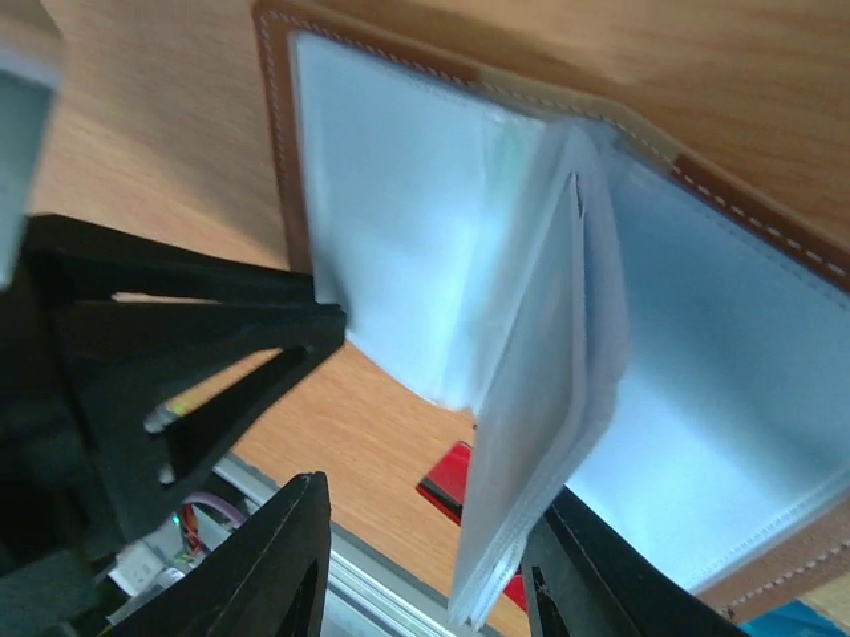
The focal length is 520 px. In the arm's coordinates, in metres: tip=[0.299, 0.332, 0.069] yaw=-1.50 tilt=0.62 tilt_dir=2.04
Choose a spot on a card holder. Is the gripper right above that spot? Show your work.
Card holder: at (423, 173)
Where the gripper would land: (523, 366)
Gap right in the image ≈ -0.032 m
Gap up in the image ≈ 0.037 m
Image right, in the arm's axes = (cos(yaw), sin(yaw)) = (cos(-1.50), sin(-1.50)) = (0.071, -0.997)
Image up, in the arm's axes = (-sin(yaw), cos(yaw)) = (0.997, 0.071)
Move = gap right · image right + gap up · image up = -0.032 · (0.071, -0.997) + 0.037 · (0.997, 0.071) = (0.035, 0.035) m
Target = tip + move = (0.299, 0.332) + (0.035, 0.035) = (0.334, 0.367) m
Length of the move = √(0.035² + 0.035²) = 0.049 m
Lined up (within 0.02 m)? 0.049 ≥ 0.02, so no
